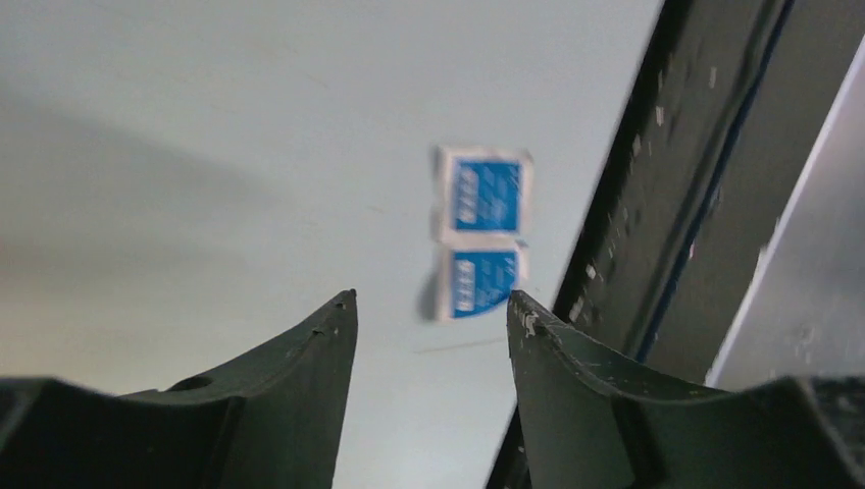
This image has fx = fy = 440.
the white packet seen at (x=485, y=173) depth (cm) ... 23.4
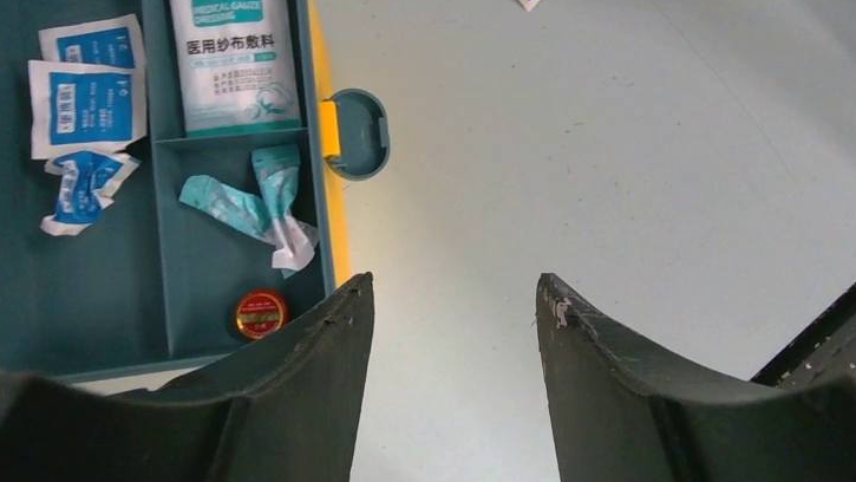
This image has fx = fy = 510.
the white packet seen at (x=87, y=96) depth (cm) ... 25.1
